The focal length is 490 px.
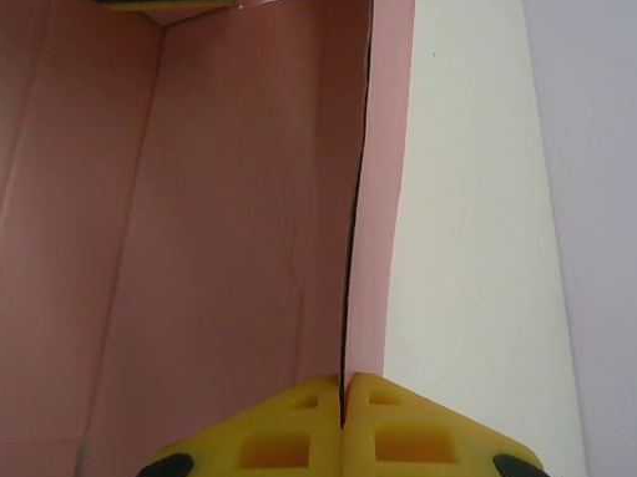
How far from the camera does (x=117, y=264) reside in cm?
18.7

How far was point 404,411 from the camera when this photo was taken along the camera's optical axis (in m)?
0.076

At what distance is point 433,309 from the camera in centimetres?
32.6

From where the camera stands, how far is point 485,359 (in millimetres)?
387

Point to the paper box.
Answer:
(379, 181)

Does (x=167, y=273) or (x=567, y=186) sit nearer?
(x=167, y=273)

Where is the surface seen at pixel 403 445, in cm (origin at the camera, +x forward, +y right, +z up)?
(7.3, 1.3, -3.1)

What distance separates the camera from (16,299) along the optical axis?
0.163 meters

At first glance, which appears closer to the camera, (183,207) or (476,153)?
(183,207)

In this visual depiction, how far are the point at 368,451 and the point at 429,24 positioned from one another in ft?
1.082

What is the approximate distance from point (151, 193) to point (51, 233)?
3.6 centimetres

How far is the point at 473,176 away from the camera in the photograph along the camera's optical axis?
1.243ft

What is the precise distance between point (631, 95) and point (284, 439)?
20.02 inches

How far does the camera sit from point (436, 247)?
0.333 m

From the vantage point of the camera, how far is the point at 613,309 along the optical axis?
1.711ft

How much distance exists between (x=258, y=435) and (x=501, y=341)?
381 millimetres

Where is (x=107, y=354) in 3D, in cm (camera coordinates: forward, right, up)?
(18.3, -7.7, -4.2)

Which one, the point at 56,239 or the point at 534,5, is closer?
the point at 56,239
